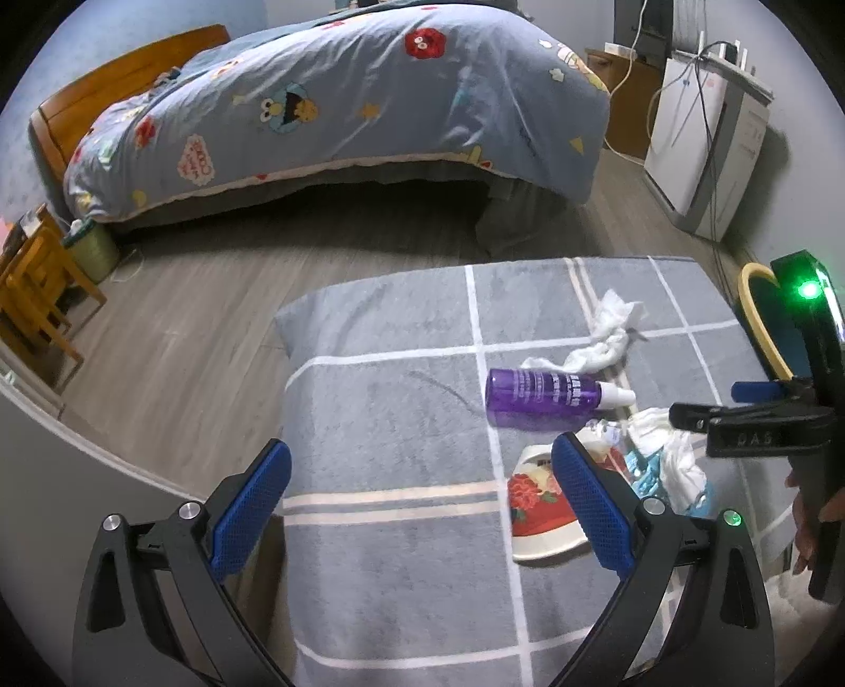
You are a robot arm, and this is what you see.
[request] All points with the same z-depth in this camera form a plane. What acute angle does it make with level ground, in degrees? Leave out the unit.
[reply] 35
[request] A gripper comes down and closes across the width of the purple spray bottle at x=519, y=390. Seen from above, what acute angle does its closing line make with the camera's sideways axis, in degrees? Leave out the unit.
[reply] 80
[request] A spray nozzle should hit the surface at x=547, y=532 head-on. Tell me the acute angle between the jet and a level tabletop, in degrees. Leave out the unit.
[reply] 77
